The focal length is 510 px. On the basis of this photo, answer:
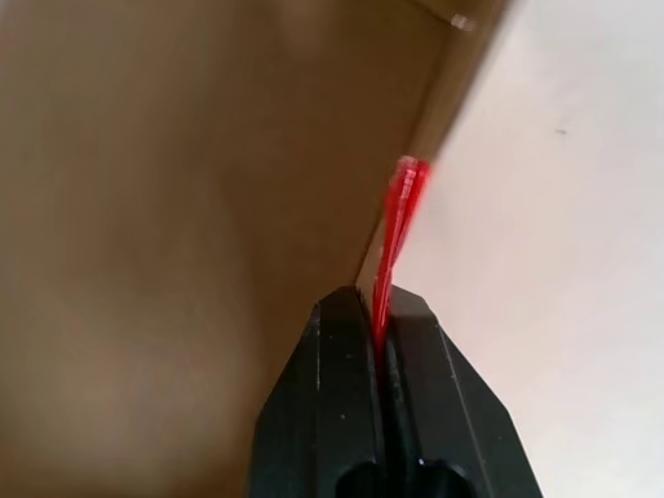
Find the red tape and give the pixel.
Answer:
(402, 200)

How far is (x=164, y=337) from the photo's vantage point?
0.134 m

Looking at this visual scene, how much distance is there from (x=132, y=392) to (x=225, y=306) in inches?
1.34

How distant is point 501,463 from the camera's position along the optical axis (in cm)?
5.8

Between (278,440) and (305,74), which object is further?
(305,74)

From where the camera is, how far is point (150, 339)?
0.134m

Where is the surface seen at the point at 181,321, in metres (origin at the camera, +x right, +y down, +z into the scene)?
(-0.040, 0.019, 0.134)

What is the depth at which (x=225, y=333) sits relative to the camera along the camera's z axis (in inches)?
5.35

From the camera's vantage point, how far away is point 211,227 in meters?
0.134

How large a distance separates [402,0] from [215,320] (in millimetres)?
99

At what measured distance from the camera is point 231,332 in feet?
0.446

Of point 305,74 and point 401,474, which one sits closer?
point 401,474

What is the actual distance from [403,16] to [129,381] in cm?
12.2

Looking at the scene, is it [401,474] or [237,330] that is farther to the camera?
[237,330]

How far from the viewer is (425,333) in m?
0.072

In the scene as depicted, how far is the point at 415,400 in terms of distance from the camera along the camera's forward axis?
6.2 centimetres

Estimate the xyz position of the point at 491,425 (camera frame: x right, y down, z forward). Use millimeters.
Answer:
(19, 22, 61)
